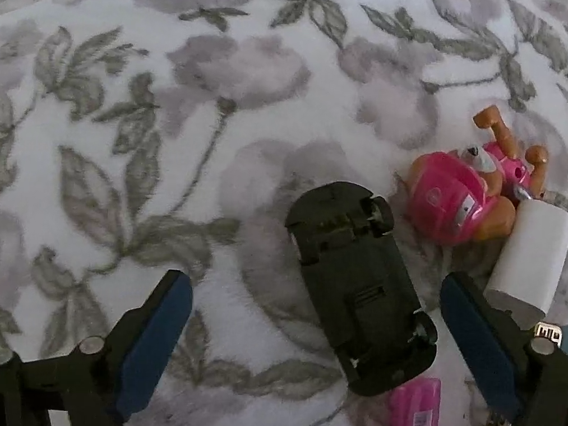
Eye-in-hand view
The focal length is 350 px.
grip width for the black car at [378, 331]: 32 millimeters.
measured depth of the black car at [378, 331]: 100 millimeters.
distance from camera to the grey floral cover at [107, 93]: 138 millimeters.
